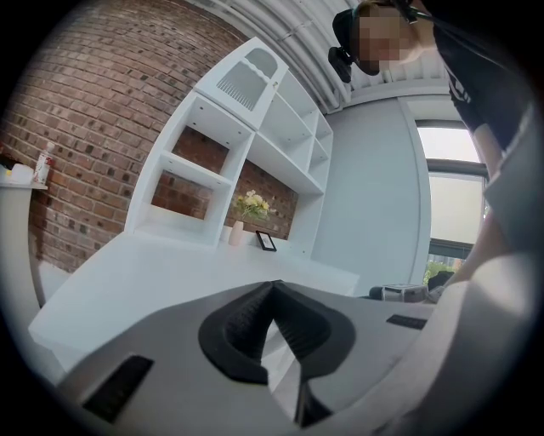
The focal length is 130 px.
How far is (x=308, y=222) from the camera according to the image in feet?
3.194

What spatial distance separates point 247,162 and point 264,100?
405mm

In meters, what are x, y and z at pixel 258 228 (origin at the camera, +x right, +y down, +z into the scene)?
(-0.094, 0.083, 0.948)

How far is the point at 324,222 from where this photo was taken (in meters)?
1.165

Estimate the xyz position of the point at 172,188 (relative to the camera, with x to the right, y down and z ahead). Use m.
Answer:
(-0.494, -0.145, 0.545)

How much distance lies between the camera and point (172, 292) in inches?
5.59

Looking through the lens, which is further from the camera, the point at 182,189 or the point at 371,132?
the point at 371,132

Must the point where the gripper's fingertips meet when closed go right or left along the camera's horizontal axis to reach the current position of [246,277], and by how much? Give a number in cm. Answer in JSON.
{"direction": "left", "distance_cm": 6.8}

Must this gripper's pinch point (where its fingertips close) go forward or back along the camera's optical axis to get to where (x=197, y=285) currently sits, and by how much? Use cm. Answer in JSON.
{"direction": "forward", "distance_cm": 7.7}

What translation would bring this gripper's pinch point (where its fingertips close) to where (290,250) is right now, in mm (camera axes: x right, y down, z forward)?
(146, 218, 910)

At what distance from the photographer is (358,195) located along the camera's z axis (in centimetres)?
100.7

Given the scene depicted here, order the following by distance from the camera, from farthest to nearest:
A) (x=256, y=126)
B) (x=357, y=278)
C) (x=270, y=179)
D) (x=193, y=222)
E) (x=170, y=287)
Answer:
(x=270, y=179)
(x=357, y=278)
(x=193, y=222)
(x=256, y=126)
(x=170, y=287)

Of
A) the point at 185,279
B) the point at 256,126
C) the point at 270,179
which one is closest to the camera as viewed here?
the point at 185,279

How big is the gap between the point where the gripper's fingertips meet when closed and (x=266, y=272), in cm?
29.4

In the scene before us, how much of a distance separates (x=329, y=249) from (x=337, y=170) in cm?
80.3

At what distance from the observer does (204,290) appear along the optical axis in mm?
180

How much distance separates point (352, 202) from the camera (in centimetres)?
103.2

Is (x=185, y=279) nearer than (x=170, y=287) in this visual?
No

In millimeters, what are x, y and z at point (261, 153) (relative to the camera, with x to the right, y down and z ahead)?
(-54, -341, 643)

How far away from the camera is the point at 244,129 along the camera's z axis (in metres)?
0.458

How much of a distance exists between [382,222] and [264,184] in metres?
0.977

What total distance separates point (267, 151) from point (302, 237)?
0.670 metres

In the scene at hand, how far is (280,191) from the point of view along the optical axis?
1.062 metres

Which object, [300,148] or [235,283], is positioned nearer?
[235,283]

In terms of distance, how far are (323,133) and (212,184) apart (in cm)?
110.9

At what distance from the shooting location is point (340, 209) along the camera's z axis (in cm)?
109.4

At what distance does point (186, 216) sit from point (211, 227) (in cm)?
17.8
